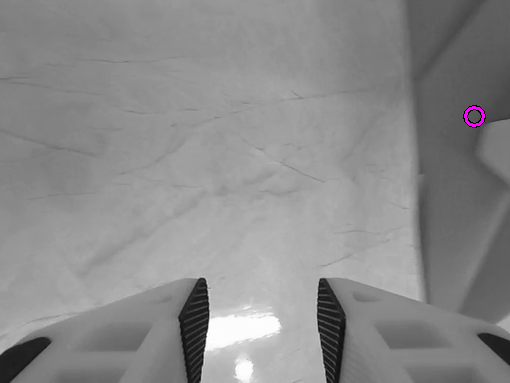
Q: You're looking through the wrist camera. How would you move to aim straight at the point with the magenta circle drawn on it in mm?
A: Right by 89 millimeters, up by 19 millimeters.
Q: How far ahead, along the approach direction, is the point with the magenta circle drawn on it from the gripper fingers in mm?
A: ~78 millimeters.
